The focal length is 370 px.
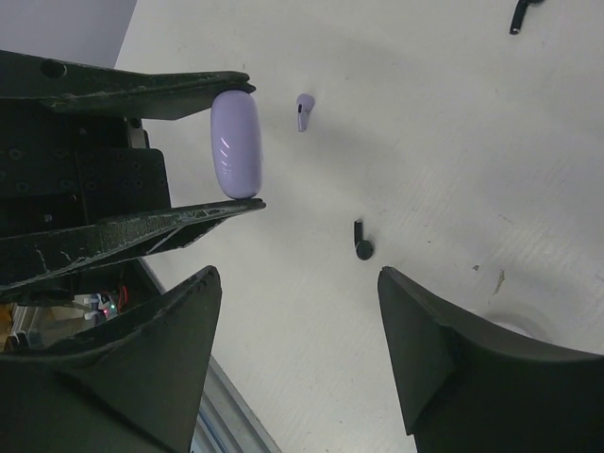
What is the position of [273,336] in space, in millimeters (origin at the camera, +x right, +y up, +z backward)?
(-28, -99, -340)

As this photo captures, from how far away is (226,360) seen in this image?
37.6 cm

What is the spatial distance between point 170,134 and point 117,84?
0.323 m

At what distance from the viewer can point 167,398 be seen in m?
0.089

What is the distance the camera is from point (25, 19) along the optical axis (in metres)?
0.539

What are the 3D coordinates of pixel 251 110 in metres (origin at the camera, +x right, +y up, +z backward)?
(-0.022, 0.051, -0.157)

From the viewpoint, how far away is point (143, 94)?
6.23 inches

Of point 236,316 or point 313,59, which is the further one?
point 236,316

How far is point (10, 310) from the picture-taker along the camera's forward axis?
0.787 metres

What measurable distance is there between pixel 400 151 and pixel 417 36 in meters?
0.087

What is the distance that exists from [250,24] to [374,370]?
0.359 m

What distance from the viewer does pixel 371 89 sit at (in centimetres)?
29.5

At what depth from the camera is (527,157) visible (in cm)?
22.7

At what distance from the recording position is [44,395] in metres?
0.051

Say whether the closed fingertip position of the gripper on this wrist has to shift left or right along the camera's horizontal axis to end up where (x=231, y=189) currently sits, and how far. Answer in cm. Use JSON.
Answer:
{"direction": "left", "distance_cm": 3.0}

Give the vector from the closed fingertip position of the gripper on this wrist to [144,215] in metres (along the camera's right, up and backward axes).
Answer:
(-0.070, 0.024, -0.016)

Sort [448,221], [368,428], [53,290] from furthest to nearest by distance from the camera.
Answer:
1. [53,290]
2. [368,428]
3. [448,221]

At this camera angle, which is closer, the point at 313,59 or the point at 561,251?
the point at 561,251

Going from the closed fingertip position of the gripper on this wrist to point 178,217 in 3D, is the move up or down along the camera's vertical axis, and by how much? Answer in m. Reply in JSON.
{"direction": "up", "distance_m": 0.023}

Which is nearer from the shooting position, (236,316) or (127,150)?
(127,150)

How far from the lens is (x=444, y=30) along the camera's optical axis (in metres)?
0.263

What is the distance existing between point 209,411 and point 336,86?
0.350 m

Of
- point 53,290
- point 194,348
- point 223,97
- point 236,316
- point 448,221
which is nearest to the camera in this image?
point 194,348

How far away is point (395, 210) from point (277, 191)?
0.120 meters

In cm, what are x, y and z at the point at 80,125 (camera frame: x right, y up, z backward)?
(-11.7, 5.4, -19.1)

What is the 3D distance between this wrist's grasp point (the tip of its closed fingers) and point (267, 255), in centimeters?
20.4

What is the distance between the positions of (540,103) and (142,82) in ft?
0.743
